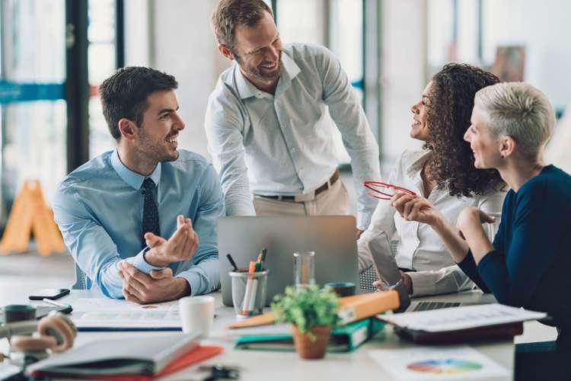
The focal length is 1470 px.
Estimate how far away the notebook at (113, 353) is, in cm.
300.1
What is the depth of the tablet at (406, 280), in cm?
372.6
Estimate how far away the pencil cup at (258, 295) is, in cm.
341.3
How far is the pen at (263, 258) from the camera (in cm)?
345.4
